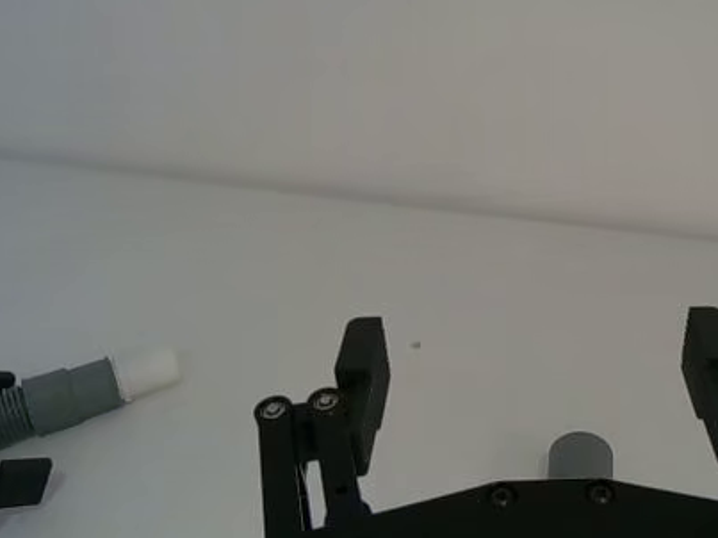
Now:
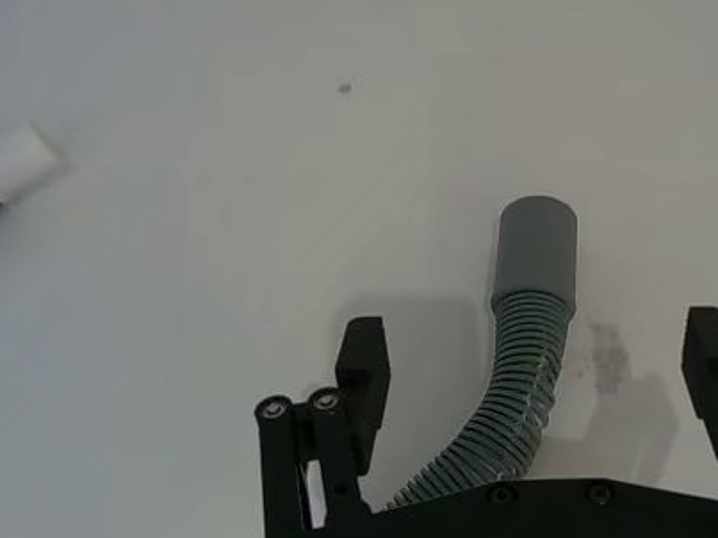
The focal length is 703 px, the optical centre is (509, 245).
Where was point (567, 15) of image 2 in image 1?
[599, 298]
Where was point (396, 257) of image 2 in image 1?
[455, 477]
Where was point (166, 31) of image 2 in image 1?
[278, 282]
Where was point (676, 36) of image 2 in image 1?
hidden
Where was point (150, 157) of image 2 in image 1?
[255, 377]
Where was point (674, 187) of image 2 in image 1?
[688, 439]
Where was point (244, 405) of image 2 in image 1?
out of view
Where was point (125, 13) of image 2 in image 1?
[246, 266]
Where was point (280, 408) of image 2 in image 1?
on the gripper
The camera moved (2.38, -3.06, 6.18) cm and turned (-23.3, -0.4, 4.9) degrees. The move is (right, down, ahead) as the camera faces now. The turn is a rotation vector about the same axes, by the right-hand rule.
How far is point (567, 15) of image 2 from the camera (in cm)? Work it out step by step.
Same point in image 1: (599, 298)
Lens distortion: small
Without the rotation = (599, 298) rotated by (23.3, 0.4, -4.9) degrees = (601, -6)
Shift in x = 601 - 567 = 34 px
Pixels from centre = 601 - 509 = 92 px
Depth = (focal length · move right - pixels from centre · move ahead) / shift = (703 · 2.38 - 92 · 6.18) / 34 = (1673.14 - 568.56) / 34 = 1104.58 / 34 = 32.5 cm
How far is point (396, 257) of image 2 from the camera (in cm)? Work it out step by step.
Same point in image 1: (455, 477)
Lens distortion: small
Without the rotation = (455, 477) rotated by (23.3, 0.4, -4.9) degrees = (470, 187)
Shift in x = 470 - 396 = 74 px
Pixels from centre = 470 - 509 = -39 px
Depth = (focal length · move right - pixels from centre · move ahead) / shift = (703 · 2.38 - (-39) · 6.18) / 74 = (1673.14 - (-241.02)) / 74 = 1914.16 / 74 = 25.9 cm
